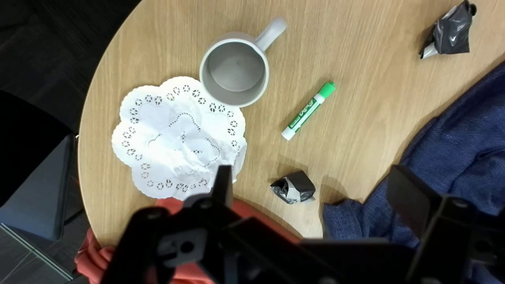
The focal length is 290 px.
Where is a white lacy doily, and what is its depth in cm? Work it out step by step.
Position in the image: (177, 138)
Endpoints: (116, 155), (244, 120)
Apparent span = √((244 - 116)² + (155 - 120)²) = 133 px
Real span ≈ 23.5 cm
Distance from the camera = focal length × real span / apparent span = 290 × 23.5 / 133 = 51.2 cm
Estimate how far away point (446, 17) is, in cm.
41.7
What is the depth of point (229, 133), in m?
0.488
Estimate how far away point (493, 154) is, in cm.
48.5
